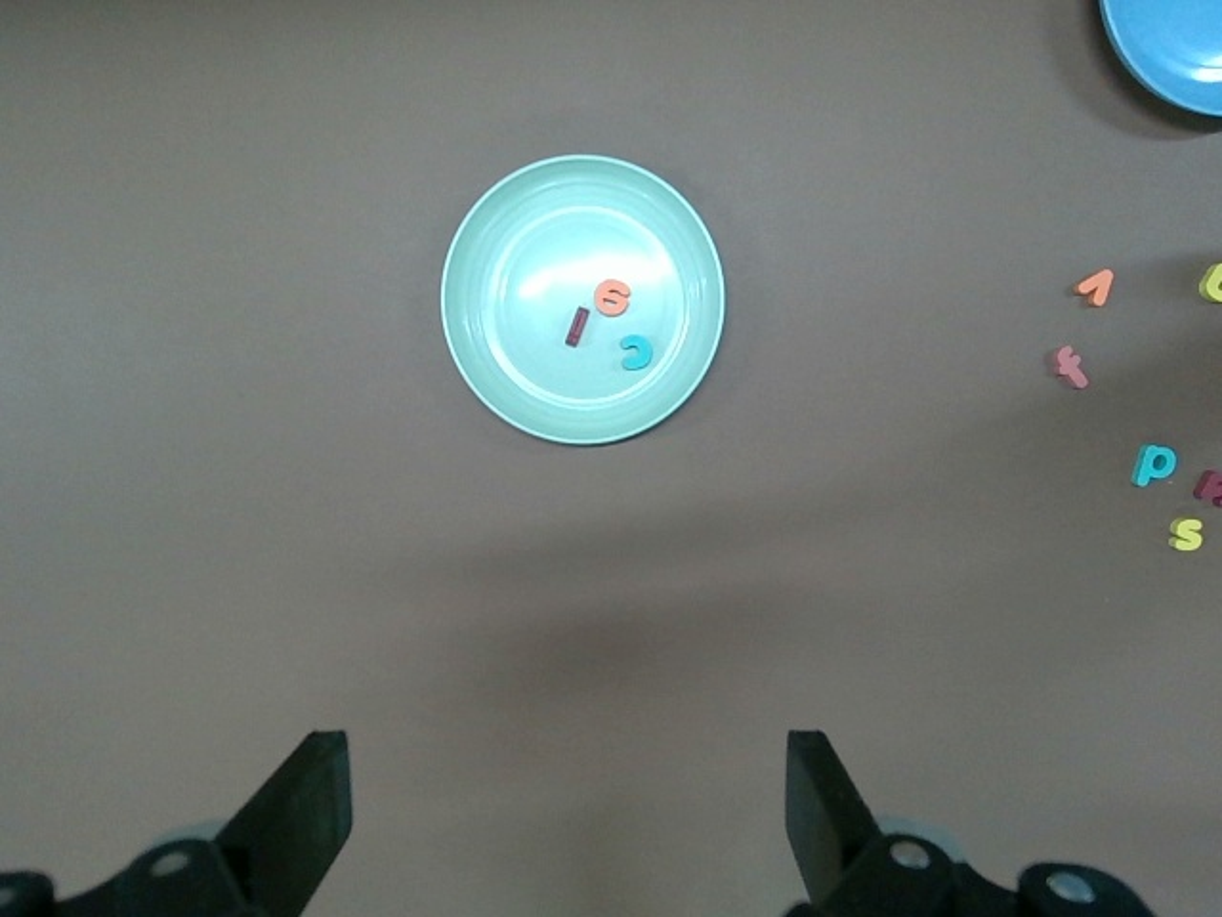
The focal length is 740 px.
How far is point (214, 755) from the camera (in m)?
0.587
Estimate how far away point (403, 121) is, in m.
0.523
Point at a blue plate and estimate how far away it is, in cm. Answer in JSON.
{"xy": [569, 224], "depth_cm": 52.2}
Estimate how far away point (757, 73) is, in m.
0.518
